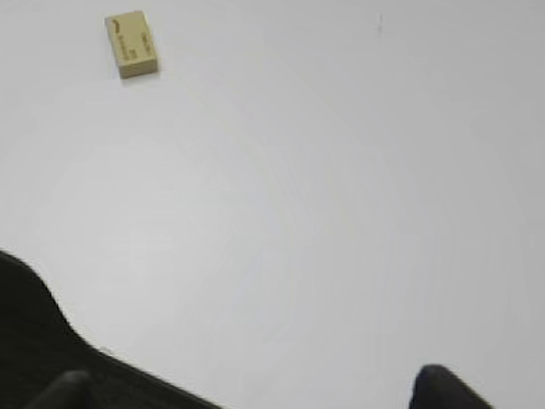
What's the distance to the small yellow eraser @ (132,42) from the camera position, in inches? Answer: The depth is 14 inches.
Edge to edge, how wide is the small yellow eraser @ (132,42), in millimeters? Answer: My estimate is 22 millimeters.
